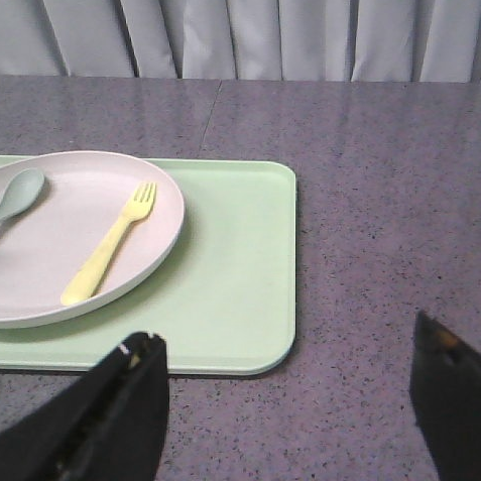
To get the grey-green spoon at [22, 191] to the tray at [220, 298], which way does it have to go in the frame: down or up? down
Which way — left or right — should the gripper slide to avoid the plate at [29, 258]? right
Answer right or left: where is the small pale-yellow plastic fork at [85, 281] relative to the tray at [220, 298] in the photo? left
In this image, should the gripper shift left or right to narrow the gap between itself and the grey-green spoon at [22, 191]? left
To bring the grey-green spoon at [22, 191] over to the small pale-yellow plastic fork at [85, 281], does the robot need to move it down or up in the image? down
